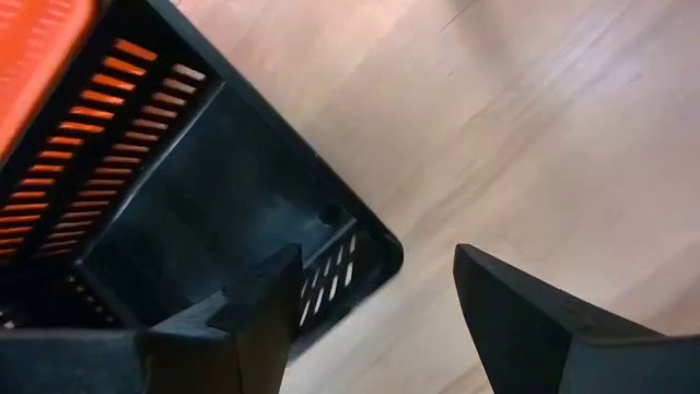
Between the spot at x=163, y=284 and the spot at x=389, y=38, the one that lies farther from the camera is the spot at x=163, y=284.
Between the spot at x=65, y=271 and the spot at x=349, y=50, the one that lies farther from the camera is the spot at x=65, y=271.
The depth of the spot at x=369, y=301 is 16.0 centimetres.
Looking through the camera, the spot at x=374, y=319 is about 16.2 centimetres away.
